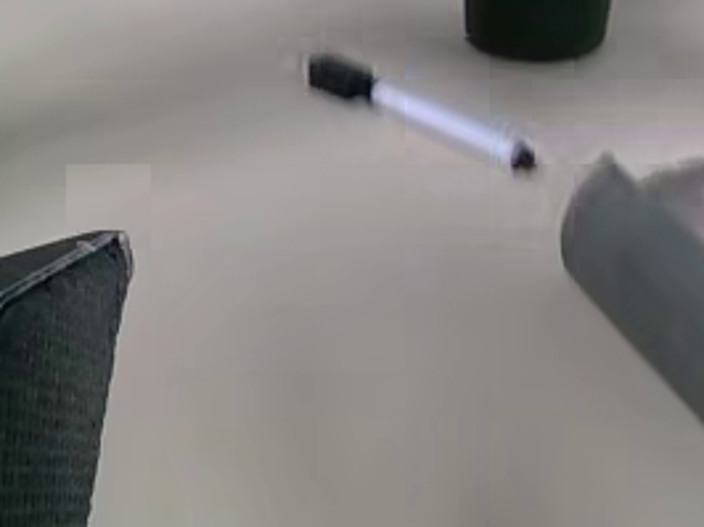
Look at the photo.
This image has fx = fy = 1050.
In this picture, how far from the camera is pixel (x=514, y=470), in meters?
Roughly 0.240 m

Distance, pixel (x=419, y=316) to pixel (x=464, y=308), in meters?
Roughly 0.013 m

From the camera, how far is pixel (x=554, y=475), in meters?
Roughly 0.238 m

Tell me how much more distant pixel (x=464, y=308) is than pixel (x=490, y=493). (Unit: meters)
Roughly 0.055 m

